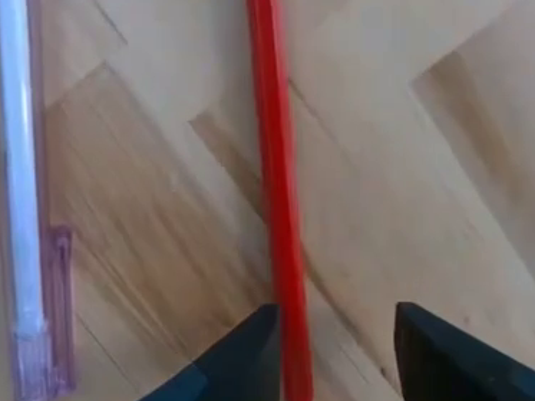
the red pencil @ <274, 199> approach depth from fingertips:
0.9 cm
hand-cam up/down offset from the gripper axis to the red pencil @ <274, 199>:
2.7 cm up
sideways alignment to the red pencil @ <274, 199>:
1.6 cm to the left
